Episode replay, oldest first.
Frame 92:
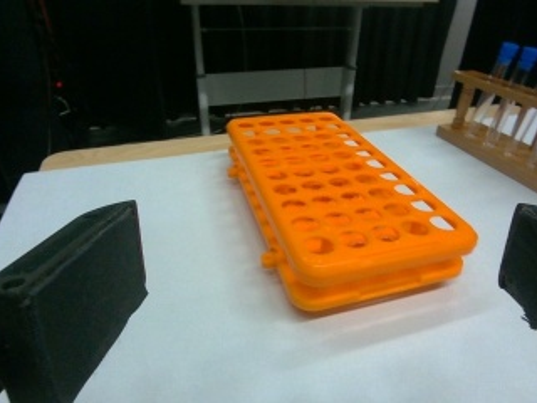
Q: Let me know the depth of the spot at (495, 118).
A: About 448 millimeters
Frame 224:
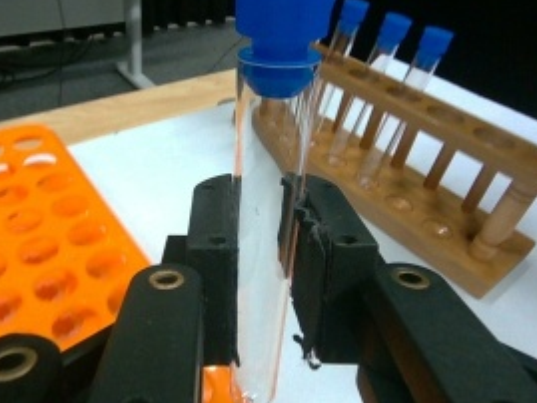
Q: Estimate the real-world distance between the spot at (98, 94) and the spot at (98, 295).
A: About 1687 millimeters
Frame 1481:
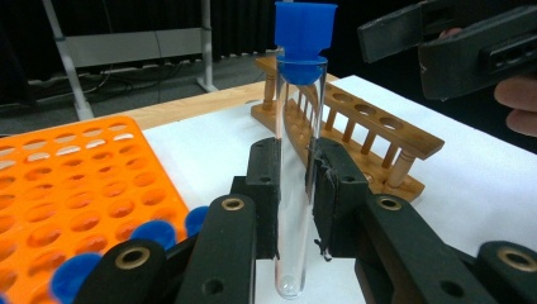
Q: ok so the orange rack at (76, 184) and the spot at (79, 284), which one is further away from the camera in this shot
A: The orange rack at (76, 184)
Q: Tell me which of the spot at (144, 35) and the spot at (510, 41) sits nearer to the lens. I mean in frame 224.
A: The spot at (510, 41)
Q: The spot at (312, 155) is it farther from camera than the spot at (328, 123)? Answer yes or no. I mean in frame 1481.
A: No
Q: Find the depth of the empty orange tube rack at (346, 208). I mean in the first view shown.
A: About 251 millimeters
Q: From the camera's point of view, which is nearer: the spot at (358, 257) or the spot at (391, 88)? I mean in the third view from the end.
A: The spot at (358, 257)
